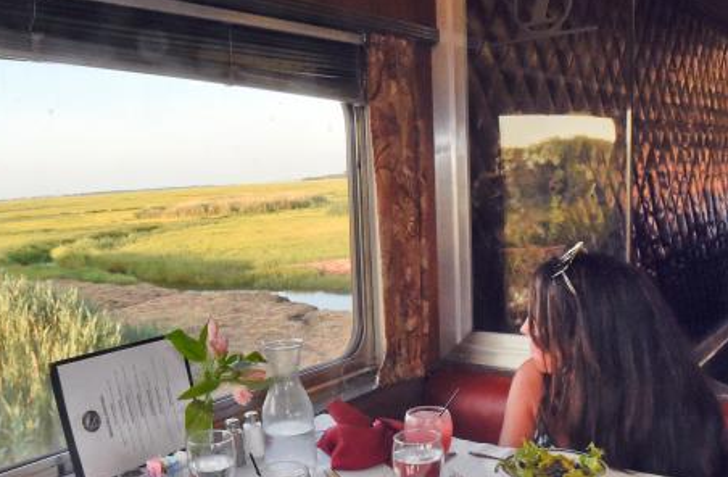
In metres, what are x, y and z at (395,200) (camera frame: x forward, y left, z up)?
(2.81, -0.11, 0.13)

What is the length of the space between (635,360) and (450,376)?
3.28 ft

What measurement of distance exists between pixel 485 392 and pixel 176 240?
3.66 ft

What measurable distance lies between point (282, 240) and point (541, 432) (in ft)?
4.04

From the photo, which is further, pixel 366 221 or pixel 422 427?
pixel 366 221

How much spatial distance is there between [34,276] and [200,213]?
1.96ft

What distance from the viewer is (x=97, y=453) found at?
1.65 m

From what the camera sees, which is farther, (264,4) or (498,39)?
(498,39)

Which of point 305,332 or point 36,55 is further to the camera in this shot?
point 305,332

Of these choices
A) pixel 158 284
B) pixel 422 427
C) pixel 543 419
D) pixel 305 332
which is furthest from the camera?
pixel 305 332

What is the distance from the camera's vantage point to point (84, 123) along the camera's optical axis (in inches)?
82.6

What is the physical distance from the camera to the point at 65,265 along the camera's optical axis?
2.05m

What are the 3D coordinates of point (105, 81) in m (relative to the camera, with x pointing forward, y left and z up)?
(2.14, 0.72, 0.42)

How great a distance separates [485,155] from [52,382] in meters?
2.14

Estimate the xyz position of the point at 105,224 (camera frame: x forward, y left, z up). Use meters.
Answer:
(2.16, 0.74, 0.03)

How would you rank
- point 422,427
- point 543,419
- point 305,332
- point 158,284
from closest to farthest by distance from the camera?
point 422,427 < point 543,419 < point 158,284 < point 305,332

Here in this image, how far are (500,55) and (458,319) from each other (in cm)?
110

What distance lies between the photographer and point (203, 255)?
8.08ft

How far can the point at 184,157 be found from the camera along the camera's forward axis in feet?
7.75

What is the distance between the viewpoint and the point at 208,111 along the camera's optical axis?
2.43 metres

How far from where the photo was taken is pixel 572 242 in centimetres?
323

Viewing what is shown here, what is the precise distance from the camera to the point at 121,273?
2.20m

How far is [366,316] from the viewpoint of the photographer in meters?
2.89
